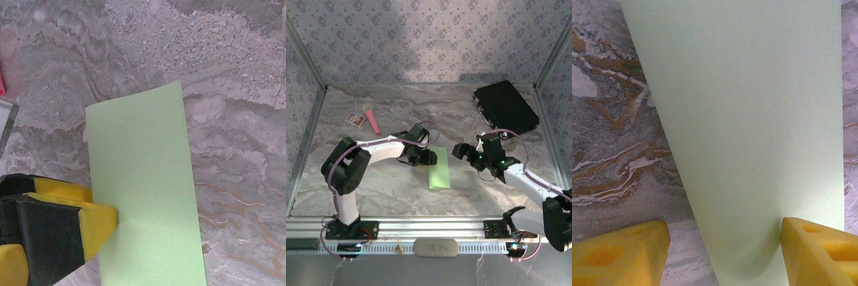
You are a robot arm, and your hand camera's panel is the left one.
With respect to the fingers, the sheet seen at x=143, y=213 is located on the left.
Looking down the gripper's axis, the fingertips are behind the sheet seen at x=143, y=213 by 10.9 cm.
